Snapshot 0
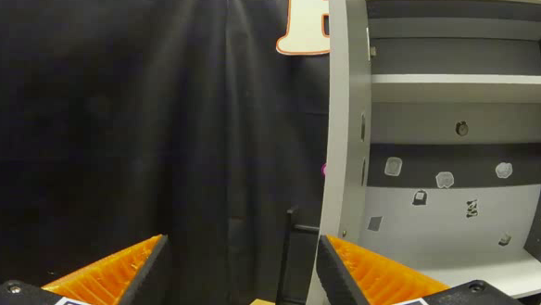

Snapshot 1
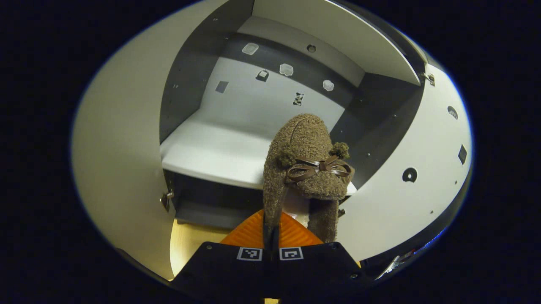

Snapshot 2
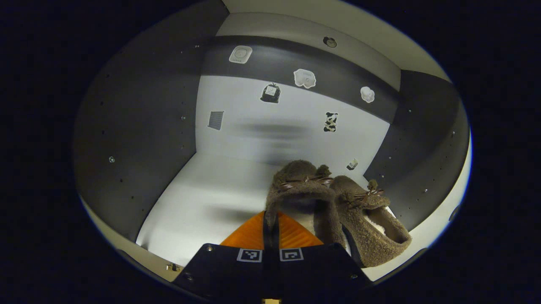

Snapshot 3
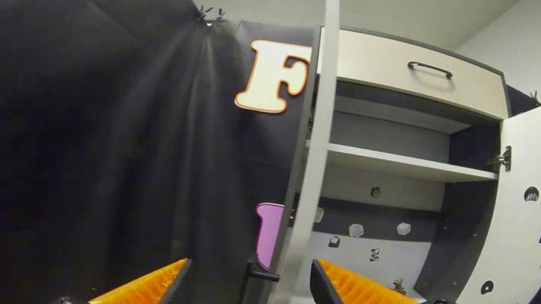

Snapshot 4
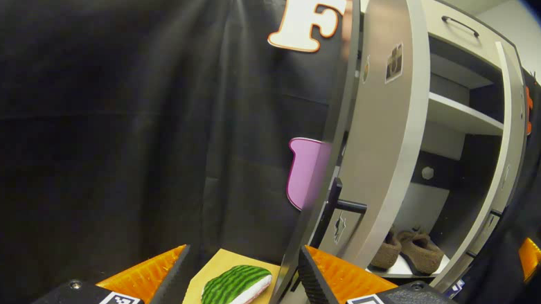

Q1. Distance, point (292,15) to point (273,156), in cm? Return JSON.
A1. {"result_cm": 57.2}

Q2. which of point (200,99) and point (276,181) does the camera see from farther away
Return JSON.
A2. {"result": "point (276,181)"}

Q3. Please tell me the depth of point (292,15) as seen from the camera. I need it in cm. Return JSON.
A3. {"result_cm": 64.6}

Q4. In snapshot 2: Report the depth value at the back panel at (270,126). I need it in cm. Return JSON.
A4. {"result_cm": 26.7}

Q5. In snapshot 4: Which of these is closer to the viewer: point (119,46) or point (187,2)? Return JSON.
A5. {"result": "point (119,46)"}

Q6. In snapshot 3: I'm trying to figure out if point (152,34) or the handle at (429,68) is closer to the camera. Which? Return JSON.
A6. {"result": "handle at (429,68)"}

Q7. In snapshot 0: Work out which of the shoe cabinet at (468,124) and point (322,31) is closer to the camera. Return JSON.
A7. {"result": "shoe cabinet at (468,124)"}

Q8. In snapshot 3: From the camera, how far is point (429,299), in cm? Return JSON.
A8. {"result_cm": 48.7}

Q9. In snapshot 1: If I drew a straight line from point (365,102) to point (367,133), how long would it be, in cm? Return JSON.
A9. {"result_cm": 13.3}

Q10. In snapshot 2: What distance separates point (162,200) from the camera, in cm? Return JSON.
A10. {"result_cm": 14.9}

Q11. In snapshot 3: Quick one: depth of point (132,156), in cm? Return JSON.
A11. {"result_cm": 54.5}

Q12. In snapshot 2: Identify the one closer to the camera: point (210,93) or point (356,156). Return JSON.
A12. {"result": "point (210,93)"}

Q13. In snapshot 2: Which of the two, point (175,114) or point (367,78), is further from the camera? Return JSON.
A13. {"result": "point (367,78)"}

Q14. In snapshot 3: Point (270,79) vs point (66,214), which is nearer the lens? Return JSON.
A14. {"result": "point (66,214)"}

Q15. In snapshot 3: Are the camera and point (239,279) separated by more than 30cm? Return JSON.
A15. {"result": true}

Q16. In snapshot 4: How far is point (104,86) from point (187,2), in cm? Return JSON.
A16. {"result_cm": 37.4}

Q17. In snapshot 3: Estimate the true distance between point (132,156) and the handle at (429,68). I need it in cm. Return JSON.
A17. {"result_cm": 74.9}

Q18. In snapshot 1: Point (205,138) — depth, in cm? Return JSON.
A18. {"result_cm": 26.0}

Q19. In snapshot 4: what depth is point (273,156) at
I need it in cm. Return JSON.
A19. {"result_cm": 73.3}

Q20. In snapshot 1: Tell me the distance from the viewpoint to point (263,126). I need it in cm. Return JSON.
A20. {"result_cm": 44.8}

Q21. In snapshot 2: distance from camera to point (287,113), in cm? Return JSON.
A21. {"result_cm": 25.3}

